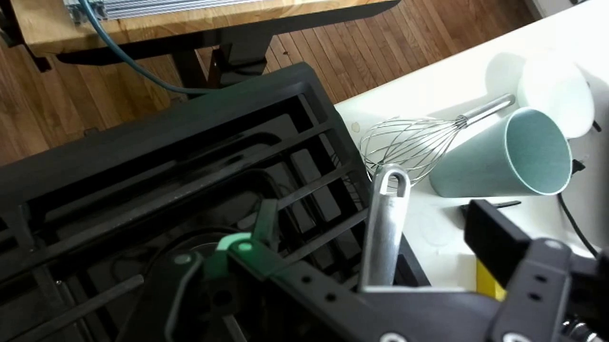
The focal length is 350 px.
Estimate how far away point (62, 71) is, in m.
1.143
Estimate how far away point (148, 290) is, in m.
0.094
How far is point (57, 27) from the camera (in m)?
0.399
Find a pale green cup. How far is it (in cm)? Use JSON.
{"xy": [486, 156], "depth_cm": 34.4}
